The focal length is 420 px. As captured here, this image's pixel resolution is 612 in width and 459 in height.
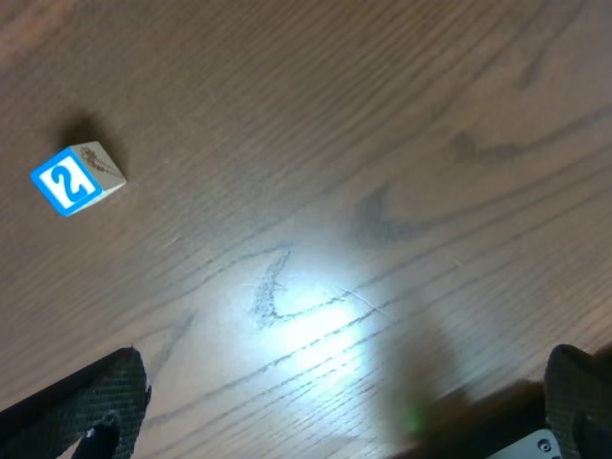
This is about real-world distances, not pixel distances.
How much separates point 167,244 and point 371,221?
0.134m

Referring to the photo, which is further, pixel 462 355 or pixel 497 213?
pixel 462 355

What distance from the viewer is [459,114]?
9.62 inches

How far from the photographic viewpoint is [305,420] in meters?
0.317

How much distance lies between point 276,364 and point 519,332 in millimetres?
178

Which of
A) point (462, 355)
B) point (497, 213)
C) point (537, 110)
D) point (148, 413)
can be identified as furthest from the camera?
point (148, 413)

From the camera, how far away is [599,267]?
0.270m

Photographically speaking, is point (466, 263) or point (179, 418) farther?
point (179, 418)

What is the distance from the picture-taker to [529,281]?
275mm

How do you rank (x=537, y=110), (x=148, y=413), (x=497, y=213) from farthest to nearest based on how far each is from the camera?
(x=148, y=413) → (x=497, y=213) → (x=537, y=110)

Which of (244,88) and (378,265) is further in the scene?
(378,265)

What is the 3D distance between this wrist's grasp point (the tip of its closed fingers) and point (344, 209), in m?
0.178

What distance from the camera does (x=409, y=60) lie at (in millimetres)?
237

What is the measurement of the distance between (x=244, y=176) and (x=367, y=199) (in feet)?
0.260

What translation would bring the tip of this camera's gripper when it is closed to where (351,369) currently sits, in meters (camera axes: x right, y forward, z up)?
(0.026, 0.207, -0.068)

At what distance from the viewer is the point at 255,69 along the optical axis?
0.243 meters

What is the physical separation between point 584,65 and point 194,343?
31.1 centimetres

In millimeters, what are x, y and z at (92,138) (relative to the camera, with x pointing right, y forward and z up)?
(-128, 259, 55)

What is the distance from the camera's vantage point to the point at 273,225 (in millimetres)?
271

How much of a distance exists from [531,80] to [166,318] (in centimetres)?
28.2

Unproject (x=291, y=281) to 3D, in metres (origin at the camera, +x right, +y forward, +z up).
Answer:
(-0.009, 0.283, -0.035)

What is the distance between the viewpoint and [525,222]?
0.263 metres

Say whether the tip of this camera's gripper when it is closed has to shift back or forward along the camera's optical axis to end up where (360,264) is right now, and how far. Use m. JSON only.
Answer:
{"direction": "forward", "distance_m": 0.182}

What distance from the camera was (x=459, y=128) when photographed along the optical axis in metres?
0.247

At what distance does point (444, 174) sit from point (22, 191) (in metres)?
0.265

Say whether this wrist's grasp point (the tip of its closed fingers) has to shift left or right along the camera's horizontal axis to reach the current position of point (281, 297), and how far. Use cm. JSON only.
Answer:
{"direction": "left", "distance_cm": 2.4}

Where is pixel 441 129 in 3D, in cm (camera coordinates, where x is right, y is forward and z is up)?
(8.4, 24.8, 6.2)
